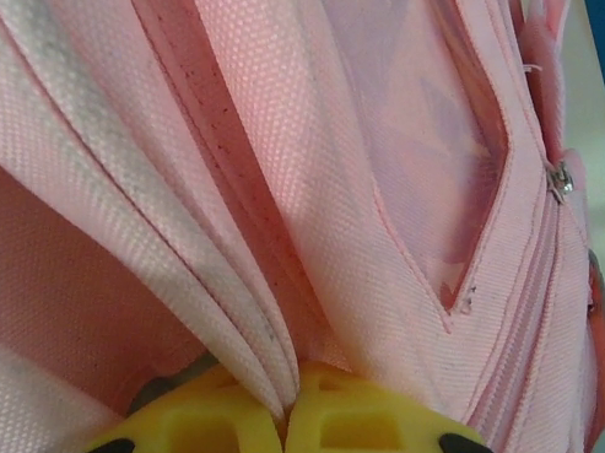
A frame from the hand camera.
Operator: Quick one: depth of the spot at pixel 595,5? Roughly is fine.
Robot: 0.33 metres
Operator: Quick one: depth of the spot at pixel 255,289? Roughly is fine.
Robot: 0.07 metres
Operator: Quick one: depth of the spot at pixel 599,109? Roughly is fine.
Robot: 0.39 metres
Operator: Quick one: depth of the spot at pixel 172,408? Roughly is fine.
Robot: 0.07 metres
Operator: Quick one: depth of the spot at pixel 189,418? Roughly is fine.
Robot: 0.07 metres
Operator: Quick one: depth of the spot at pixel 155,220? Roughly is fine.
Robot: 0.06 metres
